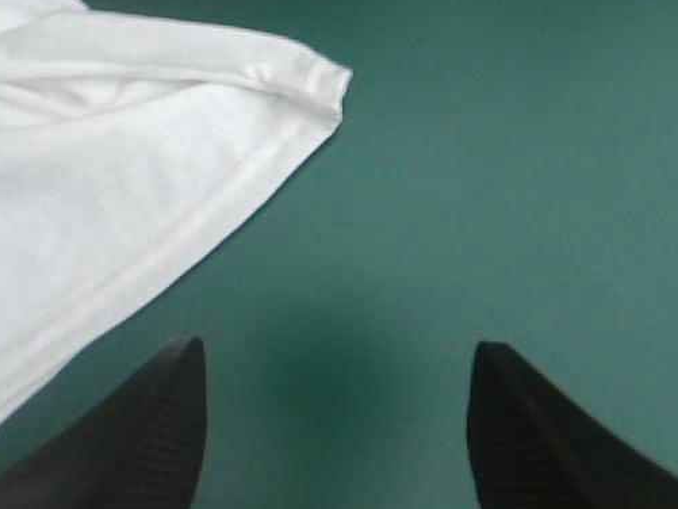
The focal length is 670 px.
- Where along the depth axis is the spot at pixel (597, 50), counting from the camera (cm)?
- about 29.9 cm
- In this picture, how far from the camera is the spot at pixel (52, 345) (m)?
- about 0.271 m
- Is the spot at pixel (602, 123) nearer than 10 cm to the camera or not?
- no
